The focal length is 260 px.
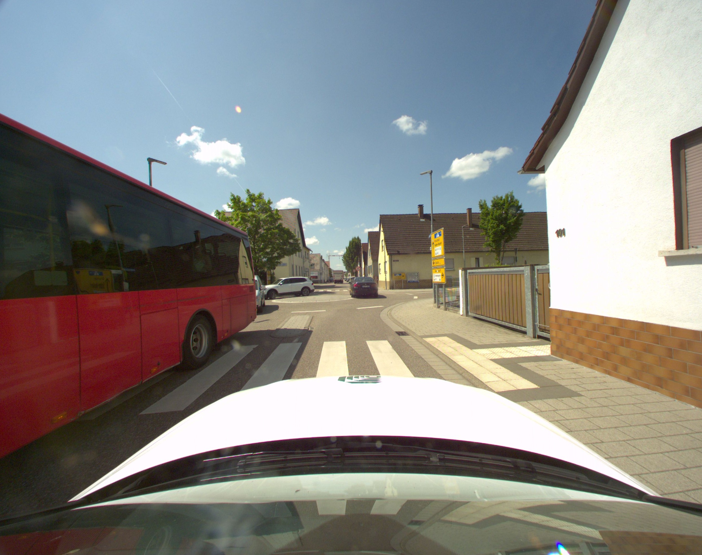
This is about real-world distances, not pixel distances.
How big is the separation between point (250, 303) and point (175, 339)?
3354 millimetres

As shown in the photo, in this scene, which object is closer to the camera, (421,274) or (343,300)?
(343,300)

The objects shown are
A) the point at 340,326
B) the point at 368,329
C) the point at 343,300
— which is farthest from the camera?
the point at 343,300

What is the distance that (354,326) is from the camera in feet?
26.5

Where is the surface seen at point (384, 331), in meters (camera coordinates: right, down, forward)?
(0.78, 1.51, 7.25)

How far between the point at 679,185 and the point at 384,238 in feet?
88.9

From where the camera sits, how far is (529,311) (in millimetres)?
5964

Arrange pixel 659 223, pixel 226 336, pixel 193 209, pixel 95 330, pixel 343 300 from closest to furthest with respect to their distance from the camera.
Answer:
pixel 95 330, pixel 659 223, pixel 193 209, pixel 226 336, pixel 343 300

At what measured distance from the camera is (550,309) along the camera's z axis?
15.1ft

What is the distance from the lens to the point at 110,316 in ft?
9.43

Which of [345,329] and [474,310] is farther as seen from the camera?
[474,310]

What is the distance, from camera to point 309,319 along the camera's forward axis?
31.4 feet

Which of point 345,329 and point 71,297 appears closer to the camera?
point 71,297

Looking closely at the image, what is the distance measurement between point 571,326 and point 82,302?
6.40m

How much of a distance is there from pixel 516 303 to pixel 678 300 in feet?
12.1

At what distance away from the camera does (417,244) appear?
96.0ft

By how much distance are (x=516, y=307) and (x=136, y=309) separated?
295 inches

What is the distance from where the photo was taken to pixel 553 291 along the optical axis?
4573mm

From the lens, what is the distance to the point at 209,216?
5.52 meters

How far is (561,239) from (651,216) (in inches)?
49.8

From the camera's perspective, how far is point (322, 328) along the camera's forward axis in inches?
303

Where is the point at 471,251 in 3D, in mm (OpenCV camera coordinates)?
(12587, -2612, 28675)

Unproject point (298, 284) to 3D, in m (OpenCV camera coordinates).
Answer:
(-4.70, 0.67, 21.46)
